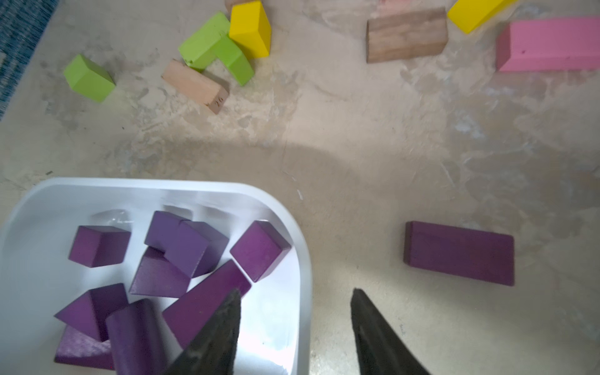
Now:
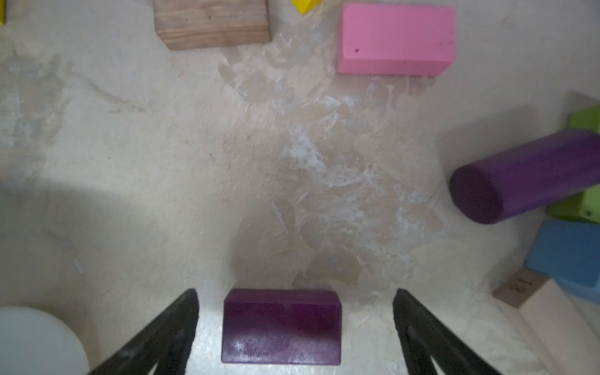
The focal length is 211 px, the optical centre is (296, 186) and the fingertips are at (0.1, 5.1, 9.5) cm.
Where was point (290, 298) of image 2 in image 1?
[464, 232]
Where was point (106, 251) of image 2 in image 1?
[317, 186]
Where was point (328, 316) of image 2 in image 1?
[502, 247]
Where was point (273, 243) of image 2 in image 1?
[441, 192]
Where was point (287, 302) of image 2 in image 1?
[462, 234]
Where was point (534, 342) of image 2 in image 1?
out of view
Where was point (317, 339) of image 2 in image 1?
[492, 263]
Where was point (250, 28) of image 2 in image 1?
[432, 45]
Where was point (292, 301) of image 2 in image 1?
[466, 234]
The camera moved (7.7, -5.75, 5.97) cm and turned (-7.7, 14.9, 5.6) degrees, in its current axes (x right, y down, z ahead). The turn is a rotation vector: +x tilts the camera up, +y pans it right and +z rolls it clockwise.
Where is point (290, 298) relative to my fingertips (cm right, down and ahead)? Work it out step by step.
In image 1: (464, 232)
Lens distortion: small
With the camera's turn undone = (464, 232) rotated by (7.7, -14.9, -5.6) degrees = (388, 187)
Shift in y = 187 − 298 = -111 px
Pixels from centre = 187 − 186 = 1 px
Depth = (focal length × move down − pixels from centre × move ahead) / shift = (211 × (-5.75) − 1 × 5.97) / (-111) = (-1213.25 − 5.97) / (-111) = -1219.22 / (-111) = 11.0 cm
Right of the camera ≈ -0.3 cm
Down from the camera ≈ 5.5 cm
Offset = (right, down, depth) − fingertips = (-0.3, 5.5, 11.0) − (0.1, 5.1, 9.5) = (-0.4, 0.4, 1.5) cm
Is that point where the fingertips would close? maybe
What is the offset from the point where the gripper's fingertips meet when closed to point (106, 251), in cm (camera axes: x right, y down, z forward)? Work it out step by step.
In image 1: (317, 186)
Lens distortion: small
With the camera's turn undone = (317, 186) rotated by (7.7, -14.9, -5.6) degrees = (260, 158)
Shift in x = 260 − 106 = 154 px
Pixels from centre = 260 − 296 = -36 px
Depth = (focal length × move right − pixels from centre × move ahead) / shift = (211 × 7.7 − (-36) × 5.97) / 154 = (1624.7 − (-214.92)) / 154 = 1839.62 / 154 = 11.9 cm
Right of the camera ≈ -10.8 cm
Down from the camera ≈ 3.4 cm
Offset = (right, down, depth) − fingertips = (-10.8, 3.4, 11.9) − (0.1, 5.1, 9.5) = (-10.9, -1.7, 2.4) cm
Is that point where the fingertips would close? no
